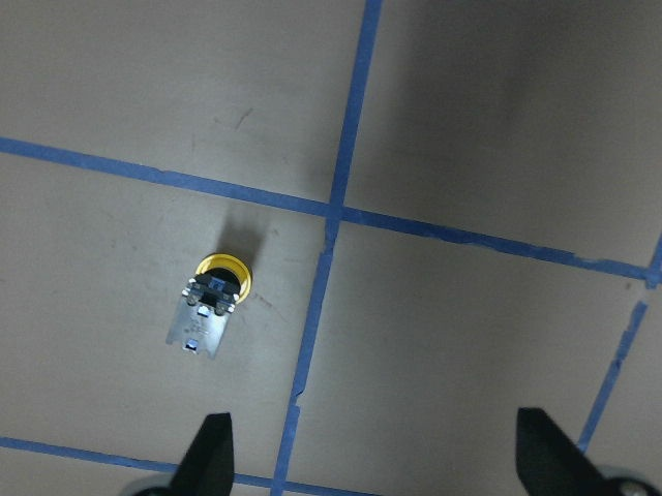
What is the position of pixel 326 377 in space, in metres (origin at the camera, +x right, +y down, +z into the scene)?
(-0.006, 0.100, 0.374)

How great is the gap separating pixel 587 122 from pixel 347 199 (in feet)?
0.55

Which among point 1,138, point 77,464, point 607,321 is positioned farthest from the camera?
point 77,464

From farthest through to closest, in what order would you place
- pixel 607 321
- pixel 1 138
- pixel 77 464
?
1. pixel 77 464
2. pixel 607 321
3. pixel 1 138

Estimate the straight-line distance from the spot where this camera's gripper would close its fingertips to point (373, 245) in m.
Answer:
0.19

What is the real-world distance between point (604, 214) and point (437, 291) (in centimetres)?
13.0

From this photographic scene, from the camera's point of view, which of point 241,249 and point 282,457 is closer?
point 241,249

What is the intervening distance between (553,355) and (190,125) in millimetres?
317

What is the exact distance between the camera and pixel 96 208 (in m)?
0.33

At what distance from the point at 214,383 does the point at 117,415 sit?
0.274ft

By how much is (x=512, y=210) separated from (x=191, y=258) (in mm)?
229

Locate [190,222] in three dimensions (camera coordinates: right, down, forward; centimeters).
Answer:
(-10.0, -1.9, 33.4)

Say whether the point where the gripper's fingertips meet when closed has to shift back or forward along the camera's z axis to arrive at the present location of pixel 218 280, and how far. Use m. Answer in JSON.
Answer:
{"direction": "forward", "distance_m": 0.139}

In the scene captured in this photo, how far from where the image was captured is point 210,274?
314 millimetres

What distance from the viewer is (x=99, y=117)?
31.1 centimetres

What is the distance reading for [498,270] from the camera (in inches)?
13.81

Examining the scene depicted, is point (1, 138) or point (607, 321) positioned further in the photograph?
point (607, 321)

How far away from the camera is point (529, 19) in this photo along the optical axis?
30.0cm

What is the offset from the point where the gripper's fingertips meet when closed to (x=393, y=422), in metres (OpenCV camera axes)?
(0.036, 0.082, 0.228)

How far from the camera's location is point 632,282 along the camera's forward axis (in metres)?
0.36

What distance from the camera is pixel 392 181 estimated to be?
12.95 inches

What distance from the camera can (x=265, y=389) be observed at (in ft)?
1.23

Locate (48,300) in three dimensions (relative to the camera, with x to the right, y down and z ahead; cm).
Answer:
(-20.8, 3.7, 34.8)

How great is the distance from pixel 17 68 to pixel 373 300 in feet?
0.92

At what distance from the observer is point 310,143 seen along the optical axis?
1.049 ft

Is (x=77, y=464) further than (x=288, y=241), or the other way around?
(x=77, y=464)

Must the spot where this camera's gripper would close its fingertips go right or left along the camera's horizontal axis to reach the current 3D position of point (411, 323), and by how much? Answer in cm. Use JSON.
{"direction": "right", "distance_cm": 4.6}
